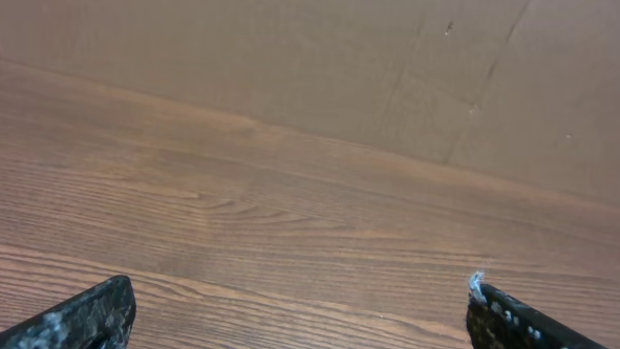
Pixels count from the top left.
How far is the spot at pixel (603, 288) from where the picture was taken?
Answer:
43 centimeters
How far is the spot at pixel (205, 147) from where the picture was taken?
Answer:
49 centimeters
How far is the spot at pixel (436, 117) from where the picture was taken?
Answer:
62 centimeters
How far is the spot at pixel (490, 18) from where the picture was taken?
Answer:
54 centimeters
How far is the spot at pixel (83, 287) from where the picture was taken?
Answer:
26 centimeters
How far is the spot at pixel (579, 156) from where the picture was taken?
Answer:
65 centimeters
